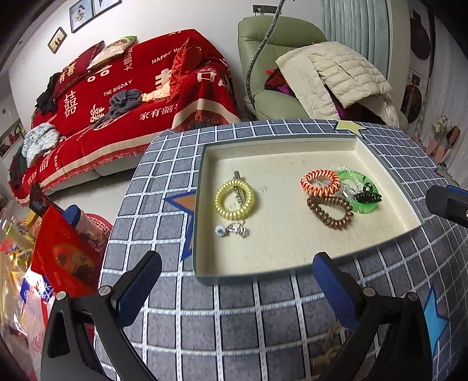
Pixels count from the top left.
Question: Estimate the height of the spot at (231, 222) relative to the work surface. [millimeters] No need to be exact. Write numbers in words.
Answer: Zero millimetres

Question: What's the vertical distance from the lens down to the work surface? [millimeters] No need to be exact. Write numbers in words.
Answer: One hundred seventy-eight millimetres

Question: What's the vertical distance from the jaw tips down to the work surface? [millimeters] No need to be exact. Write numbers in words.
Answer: Fifty-seven millimetres

